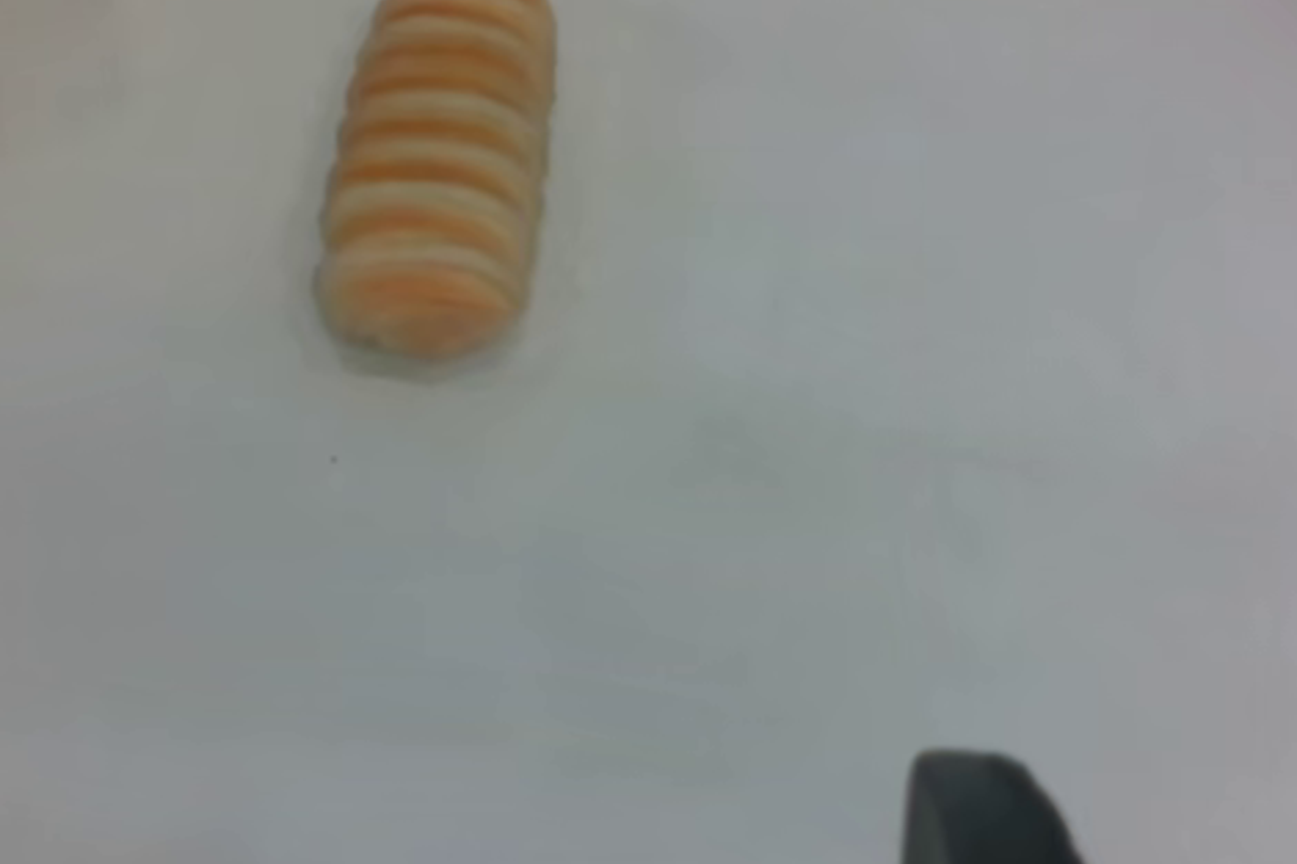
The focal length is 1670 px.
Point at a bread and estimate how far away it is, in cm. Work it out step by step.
Pixel: (437, 191)
Edges: (340, 141), (542, 173)
Apparent span = √((542 - 340)² + (173 - 141)²) = 205 px
Actual span ≈ 6.1 cm
Distance from the camera = focal length · actual span / apparent span = 1670 · 6.1 / 205 = 49.7 cm
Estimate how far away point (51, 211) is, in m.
0.518
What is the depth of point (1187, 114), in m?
0.583
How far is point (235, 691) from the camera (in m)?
0.441
